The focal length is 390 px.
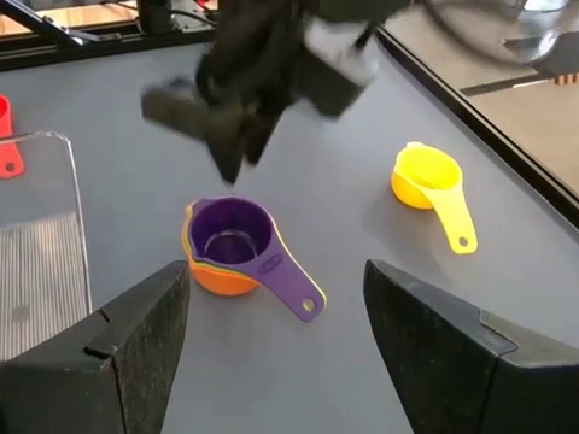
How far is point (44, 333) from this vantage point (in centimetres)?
32.1

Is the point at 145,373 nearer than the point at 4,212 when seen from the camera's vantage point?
Yes

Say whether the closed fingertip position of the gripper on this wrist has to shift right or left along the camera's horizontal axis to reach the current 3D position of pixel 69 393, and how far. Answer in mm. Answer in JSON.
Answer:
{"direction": "left", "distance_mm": 26}

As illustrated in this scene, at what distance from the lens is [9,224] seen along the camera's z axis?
382 mm

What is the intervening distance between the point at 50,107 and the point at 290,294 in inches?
16.85

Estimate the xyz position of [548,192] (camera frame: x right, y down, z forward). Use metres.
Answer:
(0.303, -0.029, 0.491)

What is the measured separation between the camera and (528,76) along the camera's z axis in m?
2.271

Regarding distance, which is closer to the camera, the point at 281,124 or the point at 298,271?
the point at 298,271

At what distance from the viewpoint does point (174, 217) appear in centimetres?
41.5

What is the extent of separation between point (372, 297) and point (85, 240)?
0.363m

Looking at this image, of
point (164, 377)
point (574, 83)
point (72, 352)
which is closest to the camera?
point (72, 352)

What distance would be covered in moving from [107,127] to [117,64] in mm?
151

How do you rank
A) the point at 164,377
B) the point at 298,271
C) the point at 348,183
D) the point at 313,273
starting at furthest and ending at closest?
the point at 348,183
the point at 313,273
the point at 298,271
the point at 164,377

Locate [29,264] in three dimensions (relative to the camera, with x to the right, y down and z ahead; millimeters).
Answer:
(-253, 46, 358)

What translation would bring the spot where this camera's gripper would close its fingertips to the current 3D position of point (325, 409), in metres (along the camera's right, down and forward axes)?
(0.028, 0.135, 0.208)

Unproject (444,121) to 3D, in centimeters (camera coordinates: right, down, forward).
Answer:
(21.5, -13.4, 57.1)

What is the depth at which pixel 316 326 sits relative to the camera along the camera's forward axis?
0.361 meters

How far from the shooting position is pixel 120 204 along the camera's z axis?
41.8cm

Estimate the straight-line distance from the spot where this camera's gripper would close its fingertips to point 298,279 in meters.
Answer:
0.226

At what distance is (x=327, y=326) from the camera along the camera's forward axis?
0.362m

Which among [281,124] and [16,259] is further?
[281,124]

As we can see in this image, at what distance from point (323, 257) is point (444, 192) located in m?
0.147

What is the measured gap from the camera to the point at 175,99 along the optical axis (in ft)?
0.798

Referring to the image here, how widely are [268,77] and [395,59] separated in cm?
48.3

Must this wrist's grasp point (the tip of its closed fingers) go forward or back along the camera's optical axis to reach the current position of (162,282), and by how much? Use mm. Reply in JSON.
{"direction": "back", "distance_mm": 22}

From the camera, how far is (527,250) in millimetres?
444

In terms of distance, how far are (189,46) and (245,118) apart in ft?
1.462
